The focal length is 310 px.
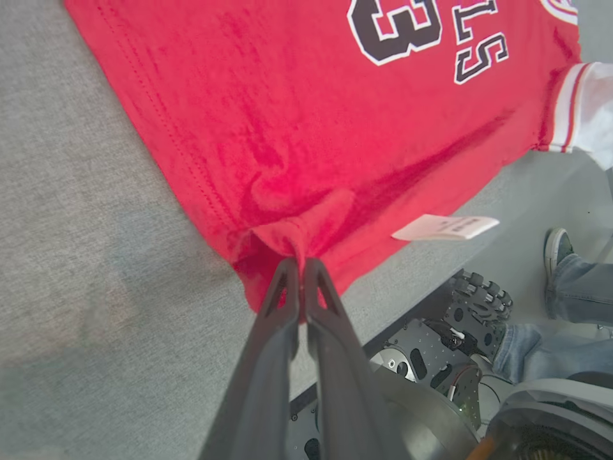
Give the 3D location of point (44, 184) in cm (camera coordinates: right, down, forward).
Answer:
(-10.8, -1.9, 12.8)

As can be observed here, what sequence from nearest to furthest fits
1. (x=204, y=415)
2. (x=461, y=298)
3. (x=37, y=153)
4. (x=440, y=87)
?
1. (x=37, y=153)
2. (x=204, y=415)
3. (x=440, y=87)
4. (x=461, y=298)

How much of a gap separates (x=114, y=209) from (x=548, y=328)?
95.4 centimetres

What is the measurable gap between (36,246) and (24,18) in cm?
9.3

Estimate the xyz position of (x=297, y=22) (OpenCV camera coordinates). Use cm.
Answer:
(-0.5, -11.1, 17.1)

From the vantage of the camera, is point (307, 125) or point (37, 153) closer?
point (37, 153)

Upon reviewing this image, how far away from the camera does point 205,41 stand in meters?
0.149

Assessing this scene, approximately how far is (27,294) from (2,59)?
95 mm

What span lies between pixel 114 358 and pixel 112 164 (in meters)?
0.090

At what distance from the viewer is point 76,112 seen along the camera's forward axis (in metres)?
0.134

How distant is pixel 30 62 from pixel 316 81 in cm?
13.2

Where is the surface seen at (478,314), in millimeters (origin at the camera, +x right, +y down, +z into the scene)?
(308, 150, 545)

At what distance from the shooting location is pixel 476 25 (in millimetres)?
242

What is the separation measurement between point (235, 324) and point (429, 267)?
0.173 meters

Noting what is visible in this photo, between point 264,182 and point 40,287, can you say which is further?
point 264,182

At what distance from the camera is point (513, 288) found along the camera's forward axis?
2.597 feet

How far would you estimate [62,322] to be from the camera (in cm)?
13.2

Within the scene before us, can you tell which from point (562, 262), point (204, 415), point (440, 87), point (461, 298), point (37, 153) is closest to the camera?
point (37, 153)

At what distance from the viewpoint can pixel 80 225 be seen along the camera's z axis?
13.5 centimetres

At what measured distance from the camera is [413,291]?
257 millimetres

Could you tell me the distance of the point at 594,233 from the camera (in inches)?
41.65

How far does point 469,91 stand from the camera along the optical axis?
9.75 inches

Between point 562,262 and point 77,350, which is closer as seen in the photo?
point 77,350
